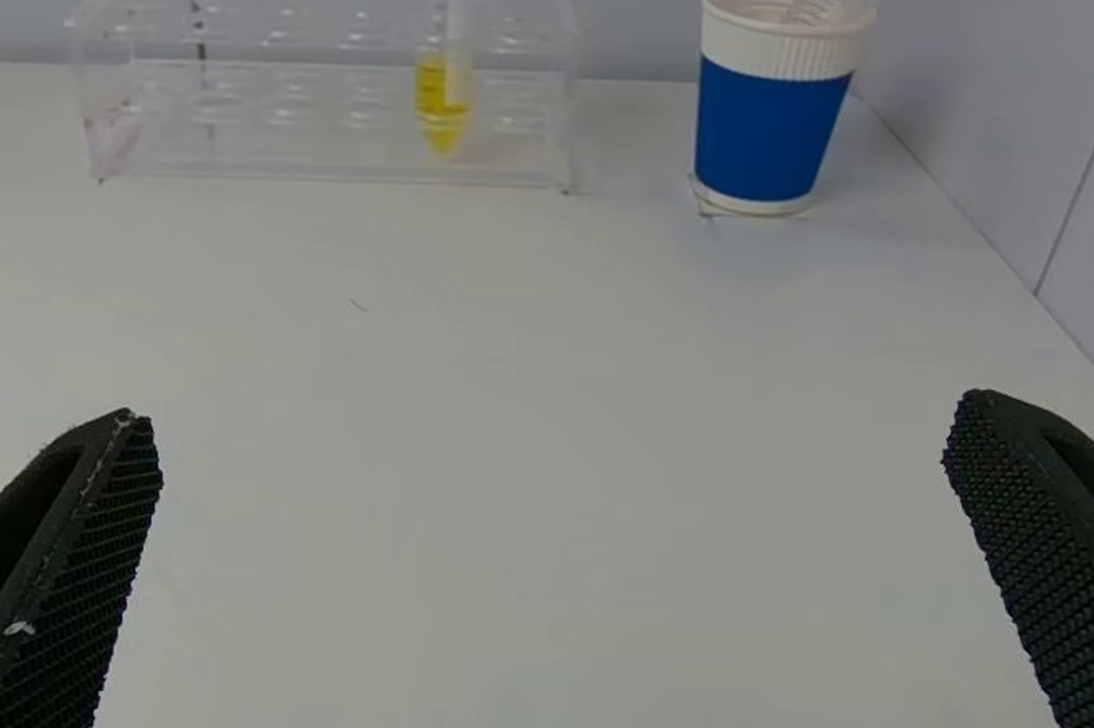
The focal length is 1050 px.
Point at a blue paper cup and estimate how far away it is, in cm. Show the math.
Position in the image: (775, 63)
Endpoints: (698, 93), (841, 101)
Apparent size = sqrt((841 - 698)^2 + (101 - 93)^2) = 143 px
Actual size: about 6.3 cm
Distance = focal length * actual size / apparent size = 1050 * 6.3 / 143 = 46.3 cm
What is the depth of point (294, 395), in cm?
37.6
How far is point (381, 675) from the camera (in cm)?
27.6
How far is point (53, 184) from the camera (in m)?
0.507
